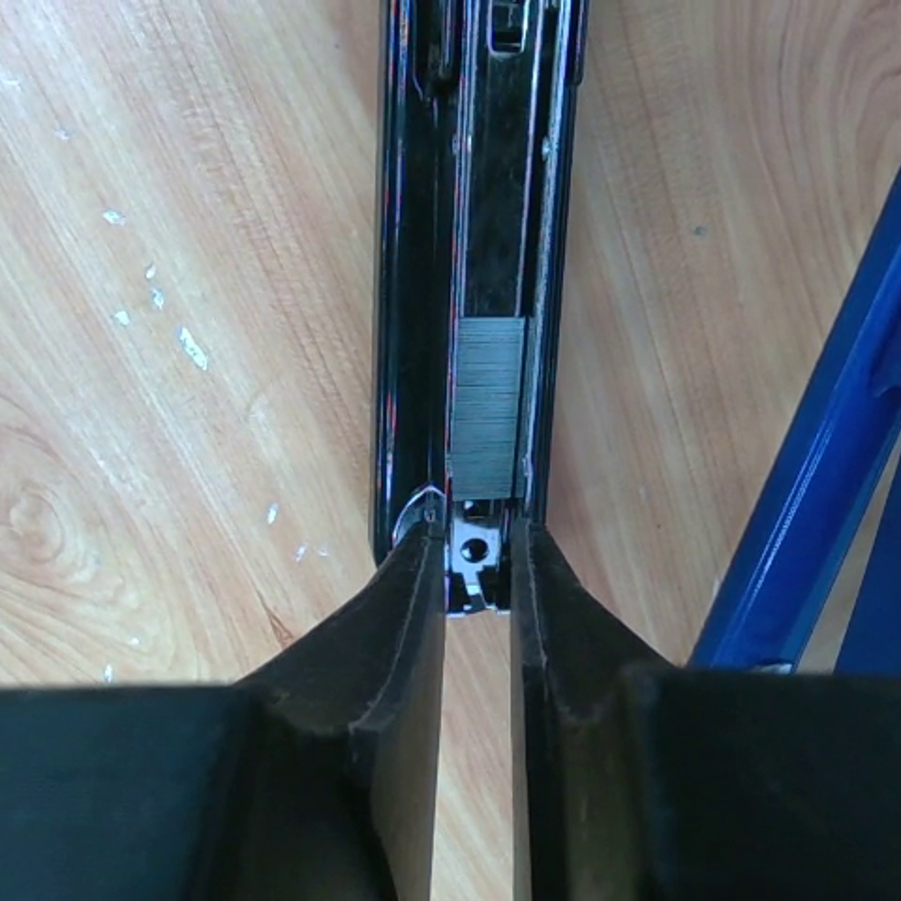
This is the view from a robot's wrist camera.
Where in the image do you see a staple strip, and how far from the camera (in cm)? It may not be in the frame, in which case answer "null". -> (492, 410), 14 cm
